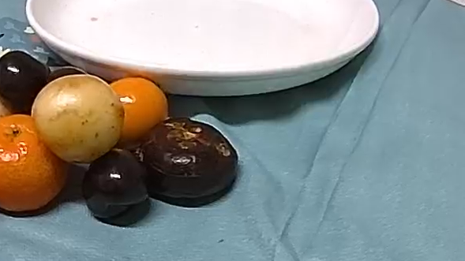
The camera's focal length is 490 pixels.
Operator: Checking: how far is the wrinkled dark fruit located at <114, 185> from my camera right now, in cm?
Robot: The depth is 20.4 cm.
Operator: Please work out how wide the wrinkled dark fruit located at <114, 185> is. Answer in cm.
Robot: Looks like 2.9 cm.
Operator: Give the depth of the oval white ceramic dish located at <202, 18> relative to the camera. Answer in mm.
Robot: 371 mm from the camera.
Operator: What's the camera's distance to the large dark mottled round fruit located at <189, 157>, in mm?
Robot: The large dark mottled round fruit located at <189, 157> sits about 219 mm away.
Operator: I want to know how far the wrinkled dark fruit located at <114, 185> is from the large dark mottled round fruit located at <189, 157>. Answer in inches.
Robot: About 1.4 in apart.
